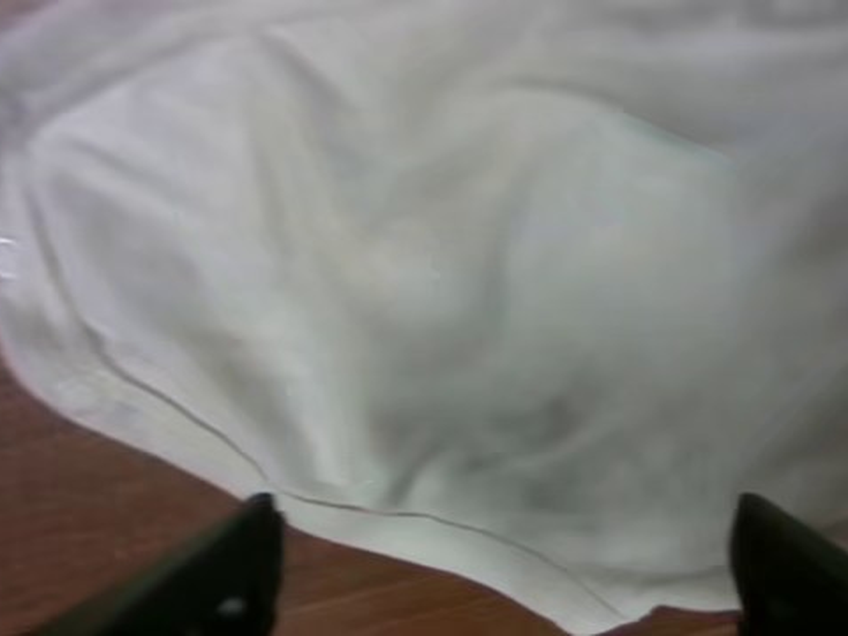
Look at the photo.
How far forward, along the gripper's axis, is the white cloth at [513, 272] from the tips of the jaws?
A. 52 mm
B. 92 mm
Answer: A.
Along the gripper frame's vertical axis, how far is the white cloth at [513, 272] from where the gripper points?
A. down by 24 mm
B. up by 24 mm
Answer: B.
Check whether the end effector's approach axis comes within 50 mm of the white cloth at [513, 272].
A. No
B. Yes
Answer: B.
